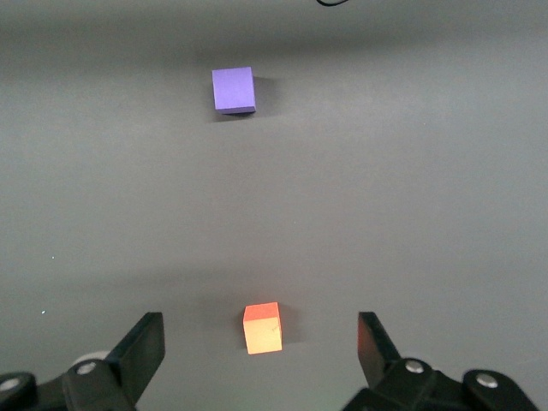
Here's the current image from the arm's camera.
Q1. Estimate the distance from the camera to the purple block. Answer in millimetres. Just the number.
A1. 520

Q2. Looking at the purple block, how wide is it (millimetres)? Just the number.
A2. 62

